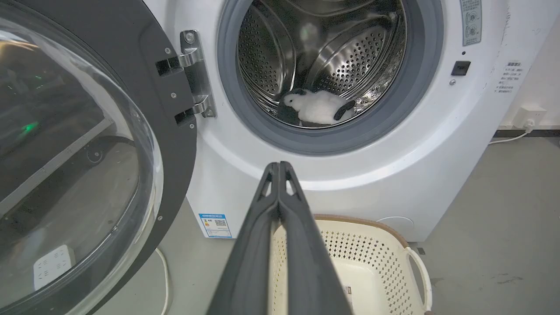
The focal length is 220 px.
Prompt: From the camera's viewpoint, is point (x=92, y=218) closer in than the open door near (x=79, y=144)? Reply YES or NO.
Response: NO

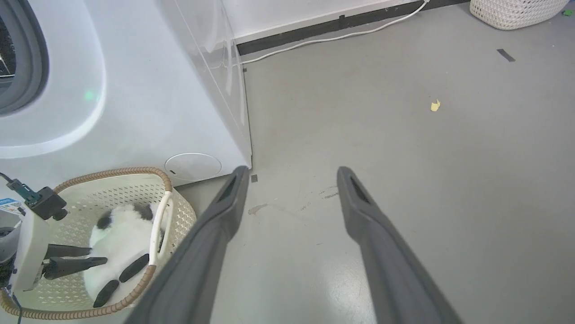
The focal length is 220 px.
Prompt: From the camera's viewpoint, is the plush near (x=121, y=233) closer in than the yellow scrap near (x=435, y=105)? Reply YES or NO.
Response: YES

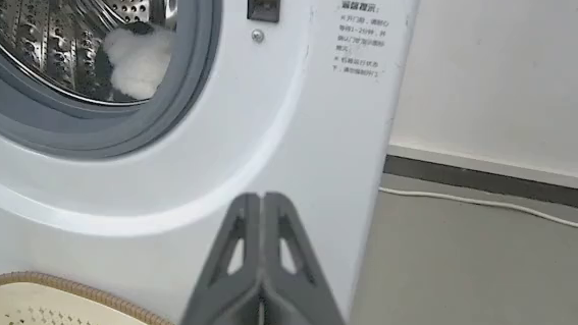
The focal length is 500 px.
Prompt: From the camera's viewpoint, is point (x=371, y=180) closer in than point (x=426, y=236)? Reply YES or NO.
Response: YES

